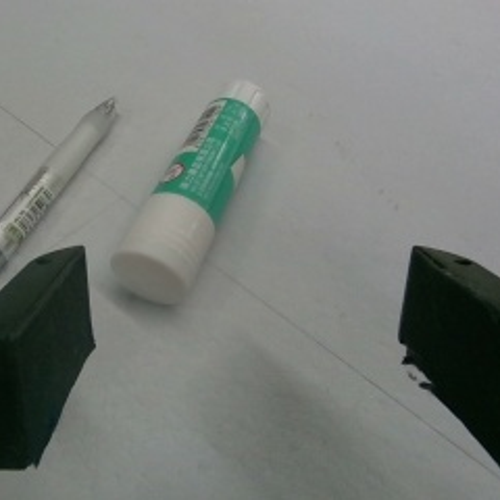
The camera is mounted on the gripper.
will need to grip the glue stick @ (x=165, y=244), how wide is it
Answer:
Roughly 22mm.
